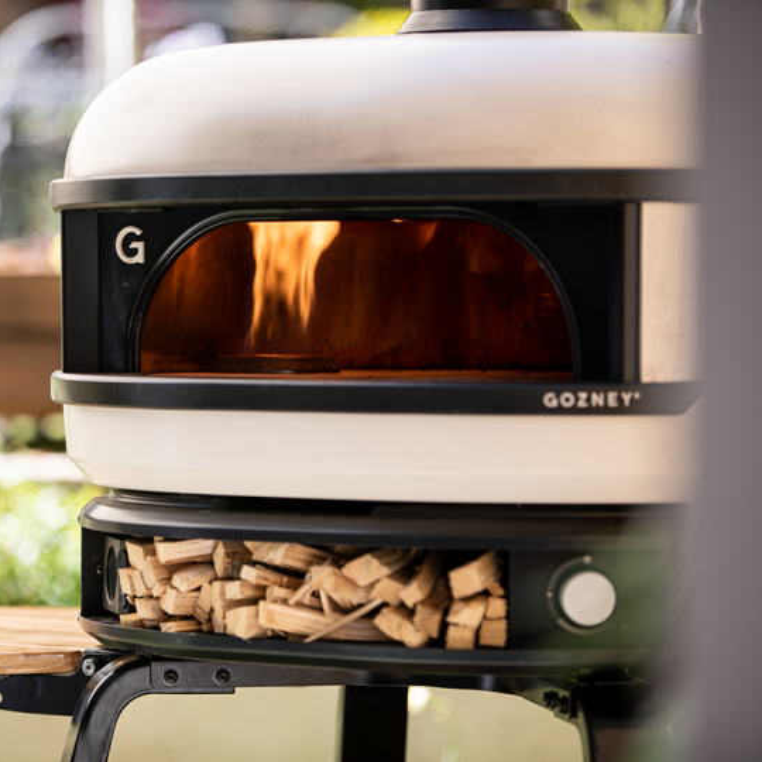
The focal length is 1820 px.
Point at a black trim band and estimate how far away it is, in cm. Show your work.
Position in the image: (373, 394)
Edge pixels: (51, 388), (694, 400)
Span in the image = √((694 - 51)² + (400 - 388)²) = 643 px
Real span ≈ 54.9 cm
Depth = focal length · real span / span in the image = 1820 · 54.9 / 643 = 155.4 cm
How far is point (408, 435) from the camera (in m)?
1.55
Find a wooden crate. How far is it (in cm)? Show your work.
Position in the image: (10, 325)
Edge pixels: (2, 243), (19, 414)
Span in the image = √((19 - 2)² + (414 - 243)²) = 172 px
Real span ≈ 29.9 cm
Depth = focal length · real span / span in the image = 1820 · 29.9 / 172 = 316.4 cm
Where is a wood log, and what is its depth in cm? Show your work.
Position in the image: (315, 623)
Edge pixels: (260, 613), (388, 638)
Span in the image = √((388 - 260)² + (638 - 613)²) = 130 px
Real span ≈ 11.3 cm
Depth = focal length · real span / span in the image = 1820 · 11.3 / 130 = 158.2 cm
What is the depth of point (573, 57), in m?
1.55
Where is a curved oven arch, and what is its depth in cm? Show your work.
Position in the image: (364, 322)
Edge pixels: (140, 297), (567, 297)
Span in the image = 567 - 140 = 427 px
Real span ≈ 43.8 cm
Depth = focal length · real span / span in the image = 1820 · 43.8 / 427 = 186.7 cm
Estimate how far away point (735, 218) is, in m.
0.98
